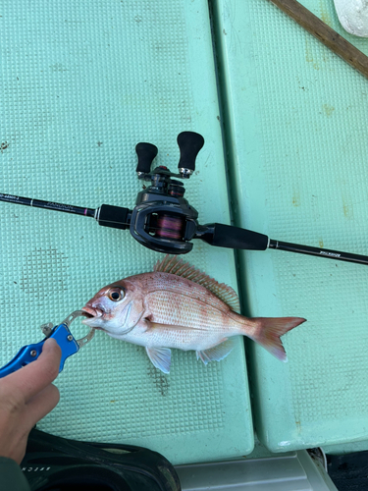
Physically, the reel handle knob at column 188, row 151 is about 40 mm in length.
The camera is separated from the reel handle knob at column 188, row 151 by 431 mm.
